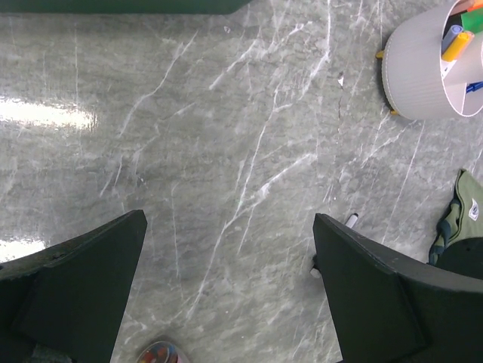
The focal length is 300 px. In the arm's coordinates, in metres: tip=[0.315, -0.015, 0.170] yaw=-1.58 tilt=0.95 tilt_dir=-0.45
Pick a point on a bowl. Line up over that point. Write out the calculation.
Bowl: pixel (423, 72)
Spot straight below the gripper: (151, 192)
Offset right in the image ≈ 0.317 m
Offset up in the image ≈ 0.146 m
Image right, in the arm's axes = (cos(yaw), sin(yaw)) = (cos(-1.58), sin(-1.58)) = (-0.009, -1.000)
Image up, in the arm's axes = (-sin(yaw), cos(yaw)) = (1.000, -0.009)
Move = offset right × image right + offset up × image up = 0.317 × (-0.009, -1.000) + 0.146 × (1.000, -0.009) = (0.143, -0.318) m
New position = tip + move = (0.315, -0.015) + (0.143, -0.318) = (0.458, -0.333) m
Length of the move = √(0.143² + (-0.318)²) = 0.349 m
Lined up before the move (within 0.02 m)? 0.349 ≥ 0.02, so no
